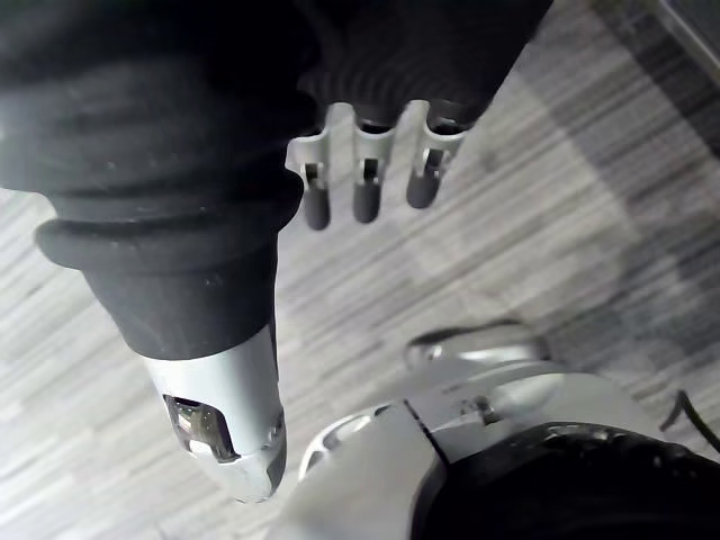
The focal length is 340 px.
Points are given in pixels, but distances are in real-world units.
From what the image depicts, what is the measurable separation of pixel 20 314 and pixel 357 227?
0.840m

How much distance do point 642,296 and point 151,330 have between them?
64.0 cm

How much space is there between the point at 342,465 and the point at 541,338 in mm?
441

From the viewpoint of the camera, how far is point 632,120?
0.531m

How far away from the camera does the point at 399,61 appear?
0.204ft

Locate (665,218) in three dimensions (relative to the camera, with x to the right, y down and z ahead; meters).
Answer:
(0.472, -0.101, 0.505)

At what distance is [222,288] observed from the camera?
6.2cm

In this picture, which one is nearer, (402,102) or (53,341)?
(402,102)

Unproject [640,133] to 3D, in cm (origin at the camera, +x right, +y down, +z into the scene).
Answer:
(45.4, -23.9, 52.6)

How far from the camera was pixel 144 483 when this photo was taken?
2.203 feet

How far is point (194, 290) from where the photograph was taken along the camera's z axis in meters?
0.061

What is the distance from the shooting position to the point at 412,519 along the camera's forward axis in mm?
162

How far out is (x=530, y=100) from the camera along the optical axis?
1.891ft

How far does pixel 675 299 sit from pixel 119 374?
998mm

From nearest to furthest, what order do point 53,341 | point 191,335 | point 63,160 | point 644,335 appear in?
point 63,160
point 191,335
point 644,335
point 53,341

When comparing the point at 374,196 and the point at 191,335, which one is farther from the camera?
the point at 374,196

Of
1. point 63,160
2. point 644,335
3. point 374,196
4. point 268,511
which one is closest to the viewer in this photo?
point 63,160

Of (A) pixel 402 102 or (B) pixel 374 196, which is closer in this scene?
(A) pixel 402 102

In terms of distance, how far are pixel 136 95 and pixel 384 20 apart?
5.2 cm

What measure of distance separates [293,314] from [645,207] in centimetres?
59.7

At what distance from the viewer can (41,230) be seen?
7.2 cm

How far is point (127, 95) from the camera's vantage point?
38 millimetres

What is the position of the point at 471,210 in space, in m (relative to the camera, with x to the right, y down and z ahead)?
(0.208, -0.128, 0.581)
